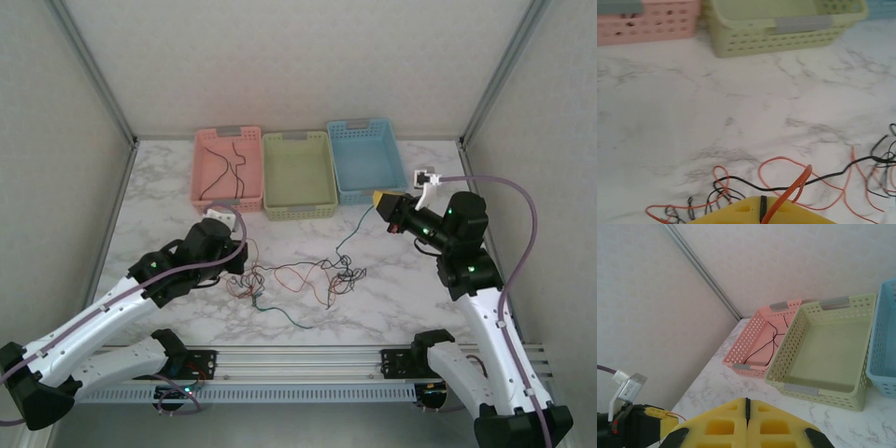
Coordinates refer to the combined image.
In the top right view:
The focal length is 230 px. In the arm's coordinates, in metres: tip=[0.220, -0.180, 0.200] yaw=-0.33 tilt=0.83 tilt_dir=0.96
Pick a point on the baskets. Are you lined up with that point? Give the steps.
Baskets: at (774, 29)
Going straight down, the gripper lands at: (718, 206)
Gap right in the image ≈ 0.042 m
Gap up in the image ≈ 0.194 m
Image right, in the arm's axes = (cos(yaw), sin(yaw)) = (cos(-0.33), sin(-0.33)) = (0.946, -0.324)
Image up, in the arm's axes = (-sin(yaw), cos(yaw)) = (0.324, 0.946)
Move = gap right * image right + gap up * image up = 0.042 * (0.946, -0.324) + 0.194 * (0.324, 0.946) = (0.103, 0.170) m
Target = tip + move = (0.220, -0.180) + (0.103, 0.170) = (0.323, -0.010) m
Length of the move = sqrt(0.103^2 + 0.170^2) = 0.199 m
Lined up (within 0.02 m)? 0.199 >= 0.02, so no
